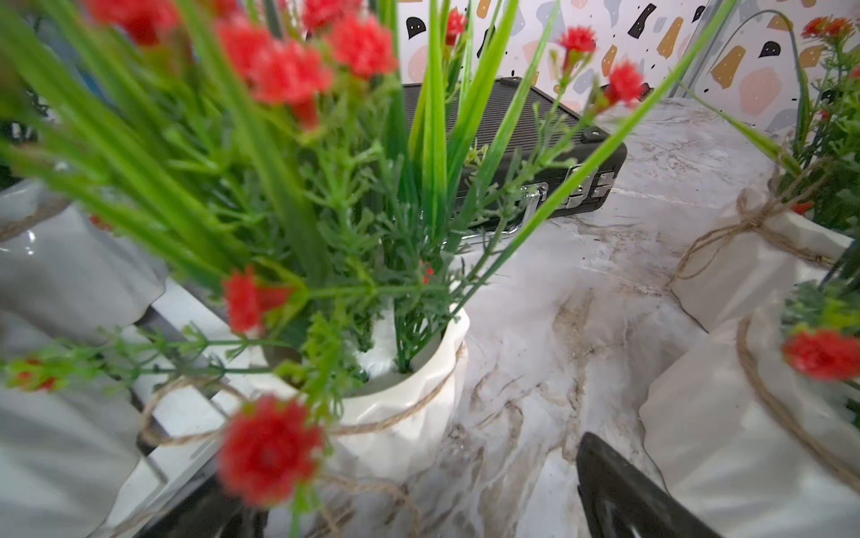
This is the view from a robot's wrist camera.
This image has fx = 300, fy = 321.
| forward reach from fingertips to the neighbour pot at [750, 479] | 1 centimetre |
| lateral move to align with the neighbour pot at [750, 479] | right 13 centimetres |
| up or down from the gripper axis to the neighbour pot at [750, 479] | down |
